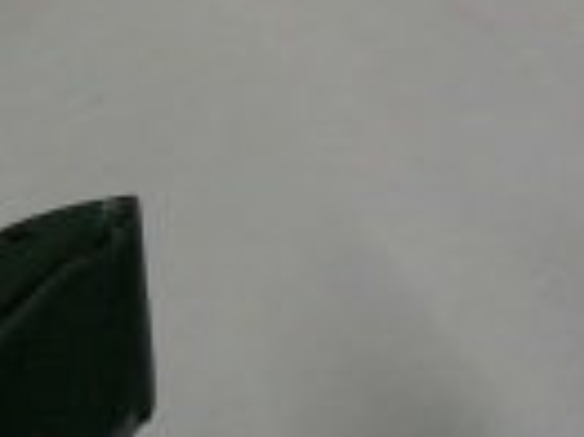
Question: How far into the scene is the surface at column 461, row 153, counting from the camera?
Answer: ~0.160 metres.

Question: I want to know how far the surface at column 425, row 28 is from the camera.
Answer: ~0.183 metres.

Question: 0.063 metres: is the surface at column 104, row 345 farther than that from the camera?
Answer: Yes.

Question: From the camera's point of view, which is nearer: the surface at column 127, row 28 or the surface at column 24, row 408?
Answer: The surface at column 24, row 408.

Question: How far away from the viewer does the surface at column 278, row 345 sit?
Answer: ~0.152 metres.

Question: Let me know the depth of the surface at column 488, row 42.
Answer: ~0.174 metres.

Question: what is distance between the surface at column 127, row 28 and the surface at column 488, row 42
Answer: ~0.083 metres.

